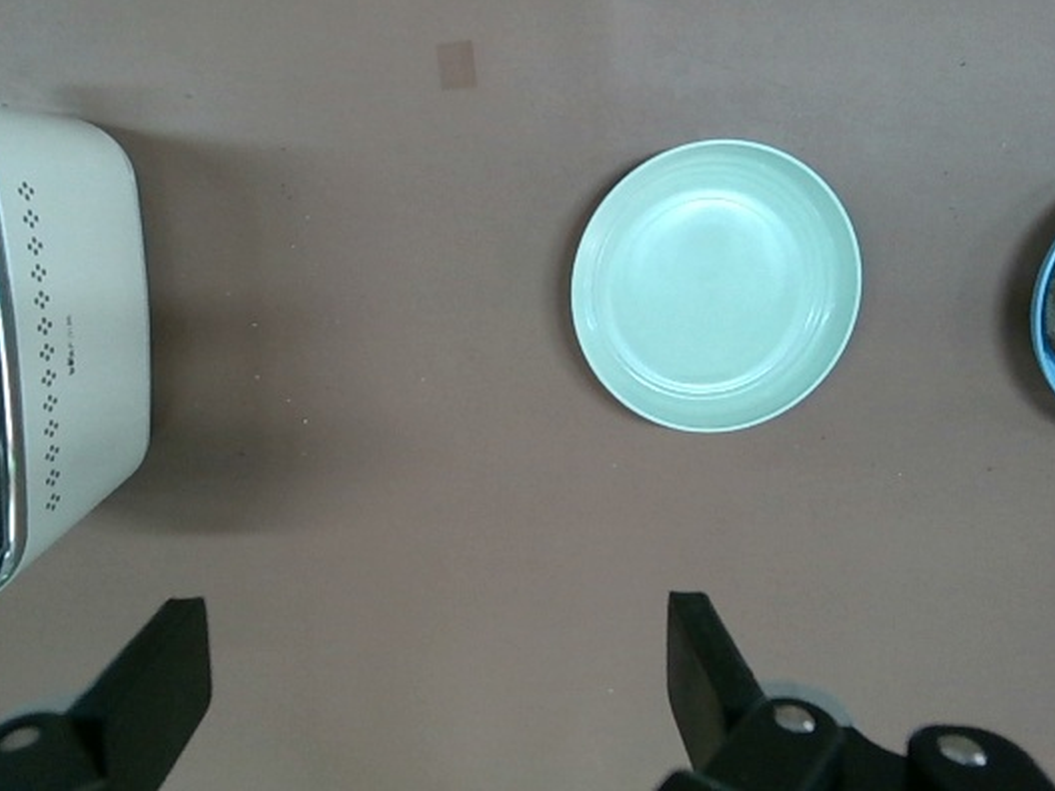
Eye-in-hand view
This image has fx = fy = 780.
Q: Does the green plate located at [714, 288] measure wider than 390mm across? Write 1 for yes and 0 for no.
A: 0
